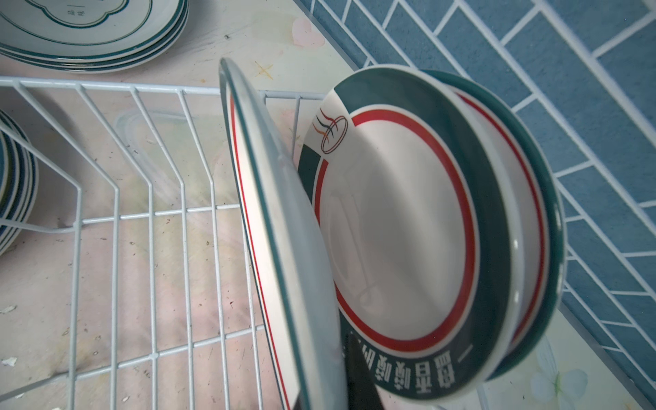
Q1. closest to cam between the spot at pixel (597, 101) and the spot at pixel (320, 333)?
[A] the spot at pixel (597, 101) [B] the spot at pixel (320, 333)
A1. B

Q2. Give the depth of the spot at pixel (128, 312) relative to the camera.
[A] 12.8 cm [B] 20.6 cm [C] 33.1 cm
A2. B

Q3. So how far away from us is the spot at pixel (501, 240) in this picture?
[A] 5.2 cm [B] 9.0 cm [C] 27.1 cm [D] 15.6 cm
A3. B

Q4. Compute the norm of the vector from the spot at pixel (128, 312) to the spot at pixel (501, 240).
[A] 52.5 cm [B] 28.3 cm
A4. B

Q5. camera distance: the spot at pixel (241, 357) less than the spot at pixel (601, 335)?
[A] No [B] Yes
A5. B

Q6. From the camera, how far is the spot at pixel (609, 18)?
[A] 9.3 cm [B] 13.3 cm [C] 6.5 cm [D] 18.9 cm
A6. D

Q7. The spot at pixel (597, 101) and the spot at pixel (241, 357): distance?
[A] 41.2 cm [B] 26.5 cm
A7. A

Q8. Quick check: how far is the spot at pixel (609, 18) from the spot at pixel (320, 333)?
[A] 17.3 cm [B] 9.4 cm [C] 31.8 cm [D] 58.5 cm
A8. C

